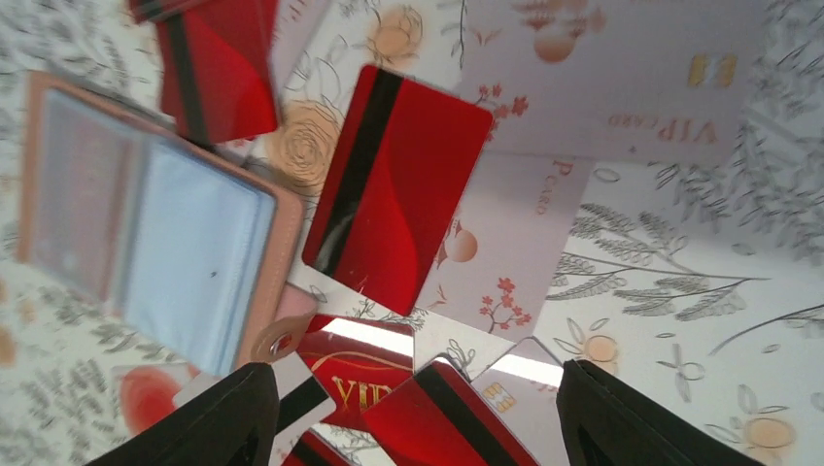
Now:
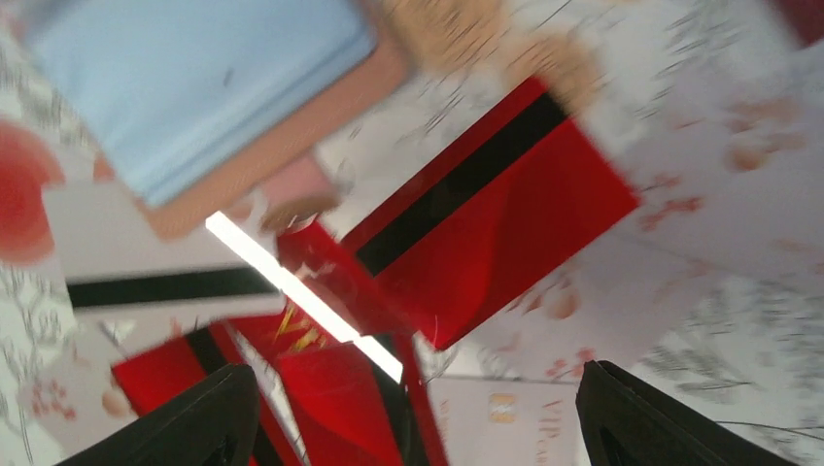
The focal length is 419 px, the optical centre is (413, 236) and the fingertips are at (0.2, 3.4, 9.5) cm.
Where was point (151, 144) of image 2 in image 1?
[202, 338]
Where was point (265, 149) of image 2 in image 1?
[260, 301]
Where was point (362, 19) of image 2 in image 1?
[255, 191]
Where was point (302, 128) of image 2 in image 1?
[271, 274]
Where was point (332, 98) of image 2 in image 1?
[273, 247]
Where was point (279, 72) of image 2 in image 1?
[235, 252]
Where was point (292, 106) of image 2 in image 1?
[256, 266]
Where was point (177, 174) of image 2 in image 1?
[224, 348]
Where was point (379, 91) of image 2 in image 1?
[295, 224]
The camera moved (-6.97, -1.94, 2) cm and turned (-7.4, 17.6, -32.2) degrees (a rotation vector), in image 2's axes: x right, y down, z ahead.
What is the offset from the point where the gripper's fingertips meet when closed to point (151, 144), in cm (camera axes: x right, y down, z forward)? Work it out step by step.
Same point in image 1: (202, 338)
Lens distortion: small
Without the rotation = (202, 338) rotated by (7.4, -17.6, 32.2) degrees = (-2, 103)
Parallax in x = -2 − 151 = -153 px
Pixels from centre = -2 − 413 = -415 px
Depth = (focal length × move right − pixels from centre × move ahead) ÷ parallax = (419 × (-6.97) − (-415) × 2) ÷ (-153) = (-2920.43 − (-830)) ÷ (-153) = -2090.43 ÷ (-153) = 13.7 cm
Right of the camera ≈ -8.7 cm
Down from the camera ≈ -3.1 cm
From the fingertips = (right, down, depth) − fingertips = (-8.7, -3.1, 13.7) − (0.2, 3.4, 9.5) = (-8.9, -6.5, 4.2) cm
Would the fingertips close on that exact spot? no
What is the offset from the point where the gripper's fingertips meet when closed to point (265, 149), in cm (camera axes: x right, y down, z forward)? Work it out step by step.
Same point in image 1: (260, 301)
Lens distortion: small
Without the rotation = (260, 301) rotated by (7.4, -17.6, 32.2) degrees = (98, 107)
Parallax in x = 98 − 265 = -167 px
Pixels from centre = 98 − 413 = -315 px
Depth = (focal length × move right − pixels from centre × move ahead) ÷ parallax = (419 × (-6.97) − (-315) × 2) ÷ (-167) = (-2920.43 − (-630)) ÷ (-167) = -2290.43 ÷ (-167) = 13.7 cm
Right of the camera = (x − centre x) × depth ÷ focal length = (265 − 413) × 13.7 ÷ 419 = -4.8 cm
Down from the camera = (y − centre y) × depth ÷ focal length = (149 − 236) × 13.7 ÷ 419 = -2.8 cm
From the fingertips = (right, down, depth) − fingertips = (-4.8, -2.8, 13.7) − (0.2, 3.4, 9.5) = (-5.0, -6.2, 4.2) cm
Would the fingertips close on that exact spot? no
